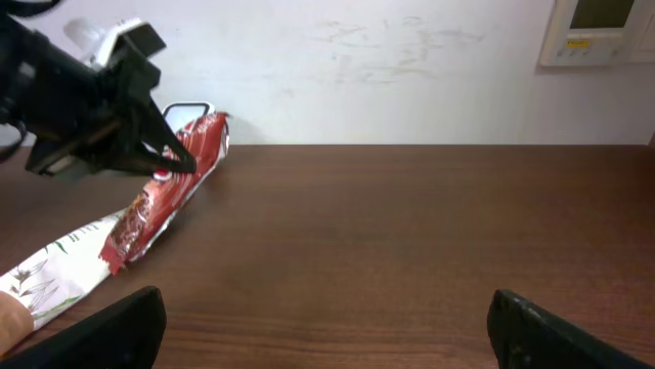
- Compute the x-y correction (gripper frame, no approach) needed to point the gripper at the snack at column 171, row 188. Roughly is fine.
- 16 centimeters left, 8 centimeters down.
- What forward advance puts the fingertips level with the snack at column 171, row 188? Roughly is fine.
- Roughly 24 centimeters.
